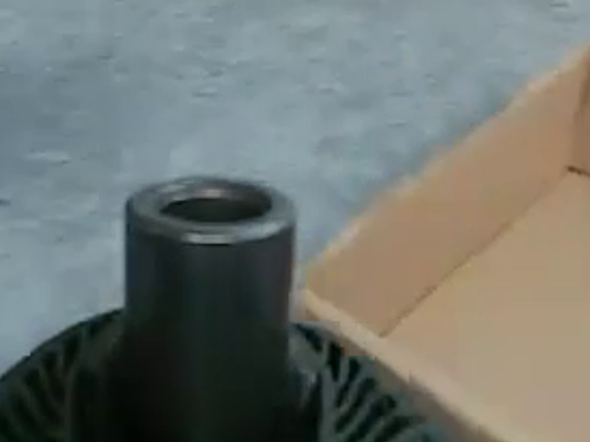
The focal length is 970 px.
Between the black sleeve at [207, 311] and the spot at pixel [496, 227], which is at greater depth? the spot at pixel [496, 227]
Which is farther away in this picture, the spot at pixel [442, 406] or the spot at pixel [535, 294]? the spot at pixel [535, 294]
depth of the spot at pixel [397, 261] ~10.6 inches
Q: distance between the spot at pixel [405, 240] and the black sleeve at [207, 311]? ~6.5 inches
